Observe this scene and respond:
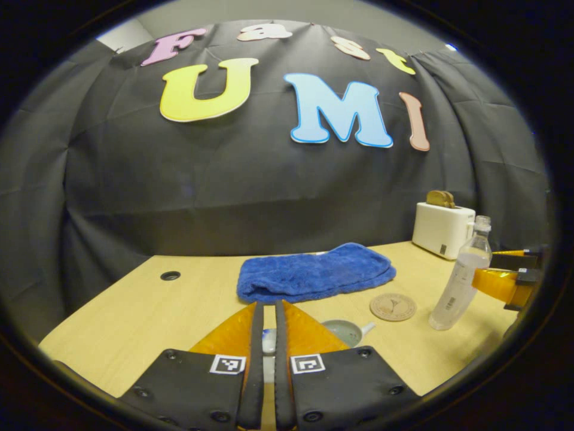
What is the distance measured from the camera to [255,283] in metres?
0.35

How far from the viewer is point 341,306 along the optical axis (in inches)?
12.59

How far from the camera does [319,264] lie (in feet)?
1.44

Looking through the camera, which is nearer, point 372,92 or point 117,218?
point 117,218

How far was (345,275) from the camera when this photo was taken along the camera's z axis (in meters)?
0.39

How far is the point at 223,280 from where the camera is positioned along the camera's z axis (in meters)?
0.43

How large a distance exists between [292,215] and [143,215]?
48.6cm

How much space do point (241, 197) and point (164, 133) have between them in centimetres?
35.0

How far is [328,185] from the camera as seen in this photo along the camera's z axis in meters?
0.59

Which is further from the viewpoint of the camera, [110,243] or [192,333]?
[110,243]

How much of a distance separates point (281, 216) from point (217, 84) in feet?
1.83

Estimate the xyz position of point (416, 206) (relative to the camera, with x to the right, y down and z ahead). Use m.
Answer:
(0.527, -0.046, 0.647)

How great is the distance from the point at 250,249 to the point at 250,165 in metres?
0.29

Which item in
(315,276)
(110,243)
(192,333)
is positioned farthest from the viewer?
(110,243)

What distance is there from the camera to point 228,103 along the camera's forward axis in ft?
1.57

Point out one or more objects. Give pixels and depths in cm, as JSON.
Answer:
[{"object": "folded blue towel", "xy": [315, 273], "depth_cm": 40.0}, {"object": "round coaster", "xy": [393, 306], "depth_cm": 28.5}]

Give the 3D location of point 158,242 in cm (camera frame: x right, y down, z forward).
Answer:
(-43.0, 10.3, 53.4)

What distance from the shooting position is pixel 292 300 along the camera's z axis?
34.0 centimetres
